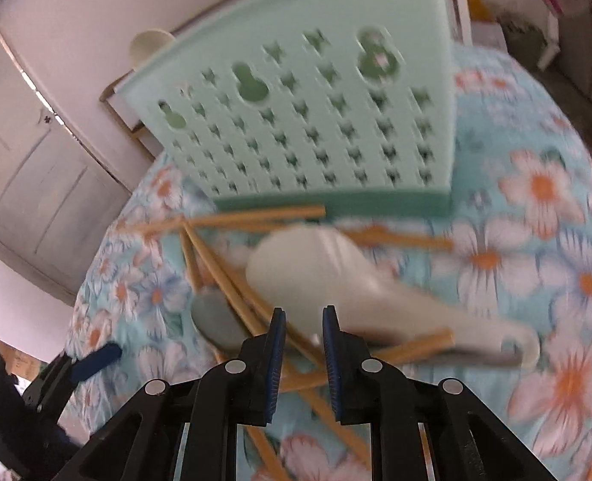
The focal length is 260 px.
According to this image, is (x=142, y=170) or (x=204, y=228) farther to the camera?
(x=142, y=170)

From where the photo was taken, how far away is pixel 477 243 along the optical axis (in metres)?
0.123

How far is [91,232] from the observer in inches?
53.09

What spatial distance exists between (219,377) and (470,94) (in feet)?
0.945

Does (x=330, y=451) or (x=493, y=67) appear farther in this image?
(x=493, y=67)

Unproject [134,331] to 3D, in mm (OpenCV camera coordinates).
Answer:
(-140, 76, 186)

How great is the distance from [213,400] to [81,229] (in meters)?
1.836

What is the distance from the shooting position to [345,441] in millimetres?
97

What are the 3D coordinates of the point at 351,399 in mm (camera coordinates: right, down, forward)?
(16, 46, 66)

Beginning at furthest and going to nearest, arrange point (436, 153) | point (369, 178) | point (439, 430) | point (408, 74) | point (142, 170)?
point (142, 170)
point (369, 178)
point (436, 153)
point (408, 74)
point (439, 430)

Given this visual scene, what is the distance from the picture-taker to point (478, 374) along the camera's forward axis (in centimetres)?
9.0

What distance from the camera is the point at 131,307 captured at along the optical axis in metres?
0.203

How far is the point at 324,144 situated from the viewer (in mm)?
142

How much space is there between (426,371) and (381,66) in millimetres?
140

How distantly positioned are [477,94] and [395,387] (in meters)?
0.263

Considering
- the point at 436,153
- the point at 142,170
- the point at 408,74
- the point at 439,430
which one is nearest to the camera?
the point at 439,430

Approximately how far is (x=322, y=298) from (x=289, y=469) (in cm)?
9.6

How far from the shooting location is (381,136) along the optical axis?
0.125 metres

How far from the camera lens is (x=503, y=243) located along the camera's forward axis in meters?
0.114

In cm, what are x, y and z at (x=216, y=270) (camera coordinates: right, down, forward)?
(-5.4, 1.9, 17.1)

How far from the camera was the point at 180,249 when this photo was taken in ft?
0.686

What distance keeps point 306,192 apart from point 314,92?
0.078m

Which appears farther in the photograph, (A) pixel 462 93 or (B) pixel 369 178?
(A) pixel 462 93
